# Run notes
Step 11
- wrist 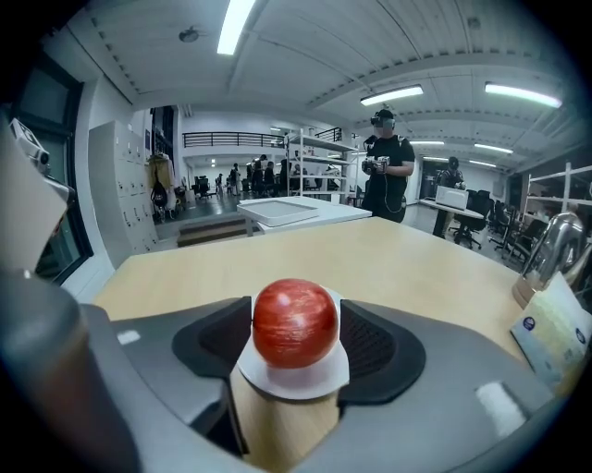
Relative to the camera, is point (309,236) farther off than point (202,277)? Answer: yes
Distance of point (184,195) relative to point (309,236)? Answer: approx. 21.7 feet
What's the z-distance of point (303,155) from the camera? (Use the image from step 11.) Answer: approx. 8.8 feet
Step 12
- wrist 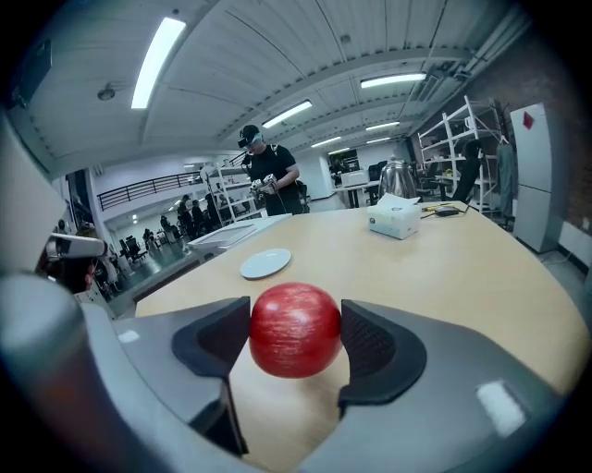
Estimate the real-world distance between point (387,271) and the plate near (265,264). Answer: approx. 1.0 feet
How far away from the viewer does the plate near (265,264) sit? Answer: approx. 1.3 feet
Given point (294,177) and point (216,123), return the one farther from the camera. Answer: point (216,123)
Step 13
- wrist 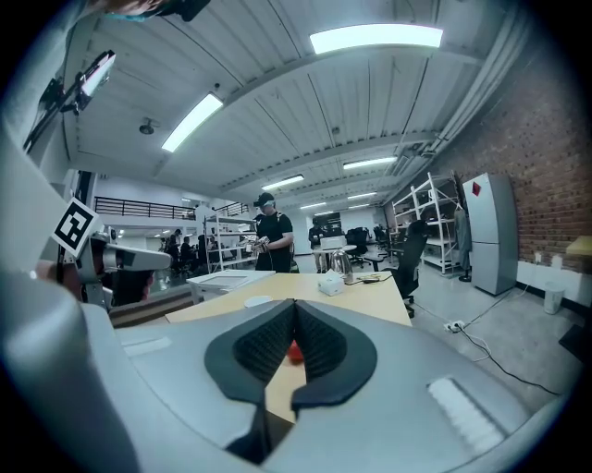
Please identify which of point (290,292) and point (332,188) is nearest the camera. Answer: point (290,292)
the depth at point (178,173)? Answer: approx. 8.3 feet
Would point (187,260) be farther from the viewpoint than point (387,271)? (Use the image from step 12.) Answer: yes
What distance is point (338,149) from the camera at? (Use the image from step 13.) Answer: approx. 8.5 feet
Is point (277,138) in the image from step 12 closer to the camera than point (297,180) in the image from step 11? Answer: no
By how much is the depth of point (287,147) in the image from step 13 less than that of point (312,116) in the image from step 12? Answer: 2.3 feet
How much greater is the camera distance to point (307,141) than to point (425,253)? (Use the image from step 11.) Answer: approx. 8.4 feet
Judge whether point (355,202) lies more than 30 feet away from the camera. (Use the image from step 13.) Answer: no
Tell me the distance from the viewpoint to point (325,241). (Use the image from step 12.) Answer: approx. 1.5 feet
